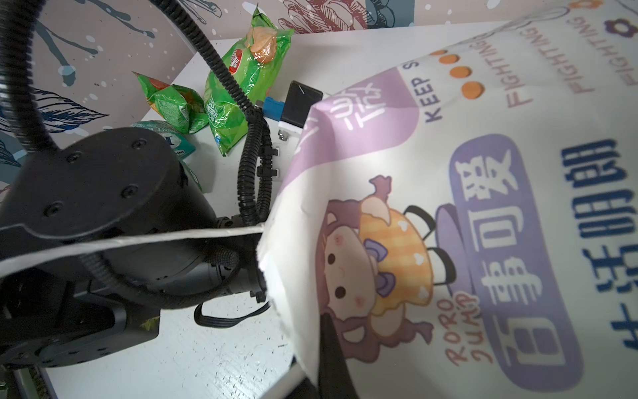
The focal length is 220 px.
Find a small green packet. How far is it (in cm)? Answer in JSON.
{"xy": [182, 147], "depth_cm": 42.3}
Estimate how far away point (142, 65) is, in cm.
61.0
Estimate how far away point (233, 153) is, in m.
0.40
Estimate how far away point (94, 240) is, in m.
0.08
